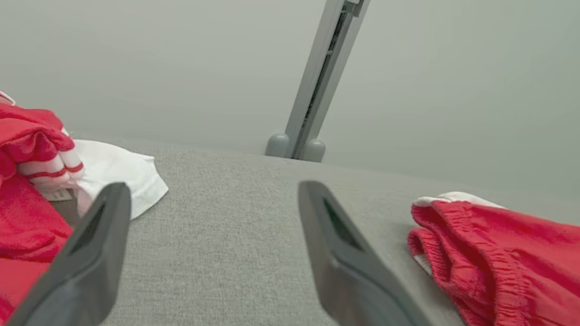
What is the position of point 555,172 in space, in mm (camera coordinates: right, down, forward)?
(552, 20, 965)

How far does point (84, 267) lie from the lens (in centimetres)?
7.2

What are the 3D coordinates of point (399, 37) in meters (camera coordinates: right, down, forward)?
(0.178, -0.207, 0.732)

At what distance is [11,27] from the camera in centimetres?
57.8

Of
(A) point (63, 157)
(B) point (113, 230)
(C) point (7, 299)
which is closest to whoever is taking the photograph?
(B) point (113, 230)

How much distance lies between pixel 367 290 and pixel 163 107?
2.213 ft

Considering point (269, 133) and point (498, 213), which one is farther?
point (269, 133)

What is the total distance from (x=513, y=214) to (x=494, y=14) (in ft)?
1.722

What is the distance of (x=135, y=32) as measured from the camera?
627mm

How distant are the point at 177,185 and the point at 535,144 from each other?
2.675 ft

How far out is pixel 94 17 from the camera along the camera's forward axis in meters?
0.601

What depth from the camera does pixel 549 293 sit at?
27.4cm

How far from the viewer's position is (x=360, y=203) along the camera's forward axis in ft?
1.290

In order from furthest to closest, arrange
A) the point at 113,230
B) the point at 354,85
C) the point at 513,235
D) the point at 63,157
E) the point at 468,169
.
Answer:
the point at 468,169, the point at 354,85, the point at 513,235, the point at 63,157, the point at 113,230

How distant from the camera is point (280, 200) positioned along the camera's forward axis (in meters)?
0.359

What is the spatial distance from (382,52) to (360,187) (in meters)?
0.384

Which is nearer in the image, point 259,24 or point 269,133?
point 259,24

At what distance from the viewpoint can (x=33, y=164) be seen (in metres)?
0.224

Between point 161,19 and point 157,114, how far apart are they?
16.2 cm

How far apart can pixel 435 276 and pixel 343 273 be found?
253mm

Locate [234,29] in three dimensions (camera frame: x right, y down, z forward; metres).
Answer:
(-0.087, -0.210, 0.662)

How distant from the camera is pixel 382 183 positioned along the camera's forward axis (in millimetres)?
454
